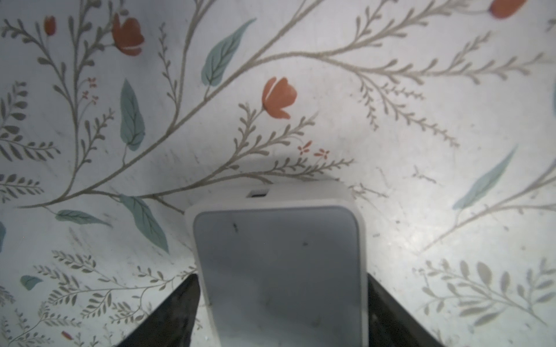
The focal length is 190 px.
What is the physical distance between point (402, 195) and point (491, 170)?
1.26 inches

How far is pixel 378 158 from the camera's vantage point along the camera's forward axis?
0.082 m

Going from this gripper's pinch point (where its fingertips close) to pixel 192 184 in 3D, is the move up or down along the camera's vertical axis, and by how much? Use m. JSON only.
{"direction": "up", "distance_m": 0.046}

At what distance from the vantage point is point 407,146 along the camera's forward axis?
3.10 inches

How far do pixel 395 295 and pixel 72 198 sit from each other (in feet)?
0.616

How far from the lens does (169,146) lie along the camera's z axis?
0.321 ft

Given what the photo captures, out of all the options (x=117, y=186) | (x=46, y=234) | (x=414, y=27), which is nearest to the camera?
(x=414, y=27)

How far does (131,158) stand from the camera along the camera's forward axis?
10.4 cm

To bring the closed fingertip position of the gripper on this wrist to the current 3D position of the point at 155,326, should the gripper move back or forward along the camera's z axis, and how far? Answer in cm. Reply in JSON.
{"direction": "back", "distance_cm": 3.0}

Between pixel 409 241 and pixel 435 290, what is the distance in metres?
0.027

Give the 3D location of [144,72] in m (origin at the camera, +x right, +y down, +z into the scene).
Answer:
(-0.062, -0.044, 0.091)

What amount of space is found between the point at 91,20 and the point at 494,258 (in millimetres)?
204

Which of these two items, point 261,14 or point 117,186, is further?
point 117,186

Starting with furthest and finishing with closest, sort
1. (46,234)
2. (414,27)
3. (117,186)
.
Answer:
(46,234) > (117,186) > (414,27)

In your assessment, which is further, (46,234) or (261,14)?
(46,234)

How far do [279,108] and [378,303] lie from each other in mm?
83

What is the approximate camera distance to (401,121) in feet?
0.253

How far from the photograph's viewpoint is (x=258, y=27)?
7.8 cm

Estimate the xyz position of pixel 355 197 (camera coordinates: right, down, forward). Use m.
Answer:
(0.035, 0.010, 0.087)

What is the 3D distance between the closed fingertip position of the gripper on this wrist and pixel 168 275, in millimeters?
71

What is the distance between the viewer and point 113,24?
8.8 cm

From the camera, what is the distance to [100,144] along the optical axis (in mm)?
105

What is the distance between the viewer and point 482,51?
0.221ft

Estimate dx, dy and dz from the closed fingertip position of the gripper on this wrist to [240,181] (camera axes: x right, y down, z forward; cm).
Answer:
(-1.8, -4.7, 0.2)

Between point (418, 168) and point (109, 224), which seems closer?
point (418, 168)

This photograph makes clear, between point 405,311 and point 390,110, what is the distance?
0.070m

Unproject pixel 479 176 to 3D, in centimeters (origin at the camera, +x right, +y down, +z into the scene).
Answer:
(8.0, 0.1, 7.7)
